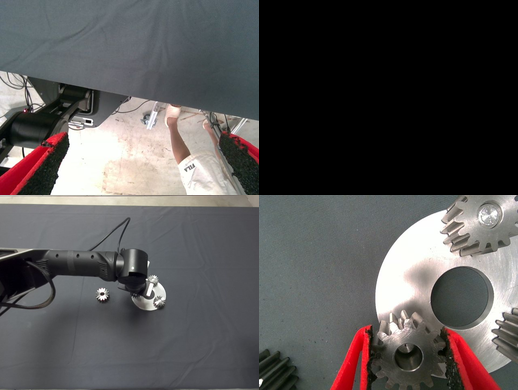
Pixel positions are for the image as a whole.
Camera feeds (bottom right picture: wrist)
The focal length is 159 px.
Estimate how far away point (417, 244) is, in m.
0.119
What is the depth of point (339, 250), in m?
0.125
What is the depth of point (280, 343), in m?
0.134
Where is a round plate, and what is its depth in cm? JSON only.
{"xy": [405, 282], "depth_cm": 12.2}
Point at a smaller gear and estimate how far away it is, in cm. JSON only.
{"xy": [406, 353], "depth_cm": 8.9}
